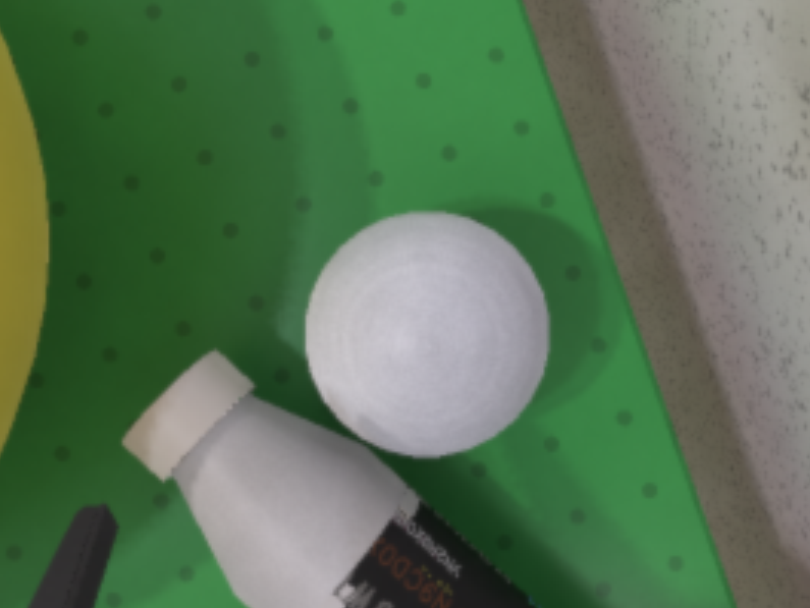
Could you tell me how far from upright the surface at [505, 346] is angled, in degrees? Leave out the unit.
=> 51
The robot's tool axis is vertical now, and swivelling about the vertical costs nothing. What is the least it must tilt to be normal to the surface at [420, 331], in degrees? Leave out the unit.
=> 7
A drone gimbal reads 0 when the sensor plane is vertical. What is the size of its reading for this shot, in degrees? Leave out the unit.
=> 85
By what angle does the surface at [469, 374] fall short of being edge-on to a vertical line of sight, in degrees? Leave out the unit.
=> 66
